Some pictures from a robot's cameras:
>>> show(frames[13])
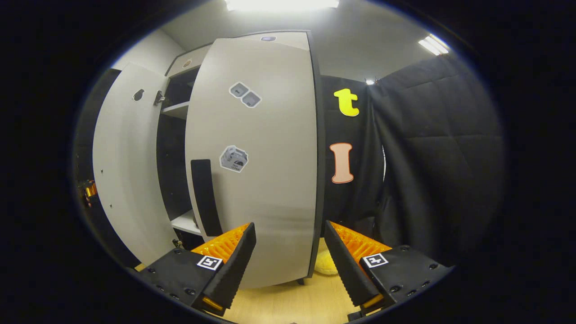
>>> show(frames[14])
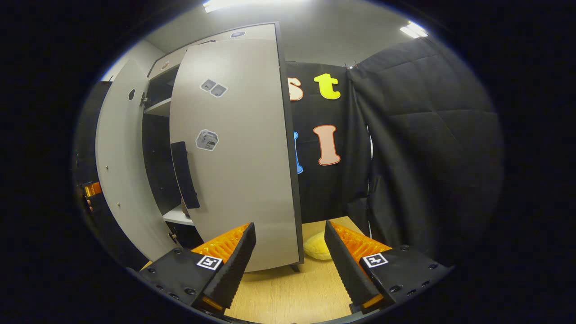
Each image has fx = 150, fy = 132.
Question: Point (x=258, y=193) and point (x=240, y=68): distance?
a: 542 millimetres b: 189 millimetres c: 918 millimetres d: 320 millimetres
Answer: d

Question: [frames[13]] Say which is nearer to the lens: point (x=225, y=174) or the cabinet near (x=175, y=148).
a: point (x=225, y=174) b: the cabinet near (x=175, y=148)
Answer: a

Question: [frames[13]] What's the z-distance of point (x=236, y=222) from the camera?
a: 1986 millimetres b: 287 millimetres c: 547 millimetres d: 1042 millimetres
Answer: b

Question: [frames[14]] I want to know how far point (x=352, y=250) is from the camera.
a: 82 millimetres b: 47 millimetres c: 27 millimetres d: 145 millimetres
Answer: a

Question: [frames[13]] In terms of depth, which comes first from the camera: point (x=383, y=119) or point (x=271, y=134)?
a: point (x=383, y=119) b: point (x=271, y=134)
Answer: b

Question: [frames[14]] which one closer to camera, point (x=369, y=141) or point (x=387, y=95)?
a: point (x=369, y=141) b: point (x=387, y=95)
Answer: b

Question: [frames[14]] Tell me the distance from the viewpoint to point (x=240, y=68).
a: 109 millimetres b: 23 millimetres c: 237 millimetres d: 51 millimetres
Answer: c

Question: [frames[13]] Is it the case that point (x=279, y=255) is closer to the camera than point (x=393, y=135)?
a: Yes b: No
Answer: a

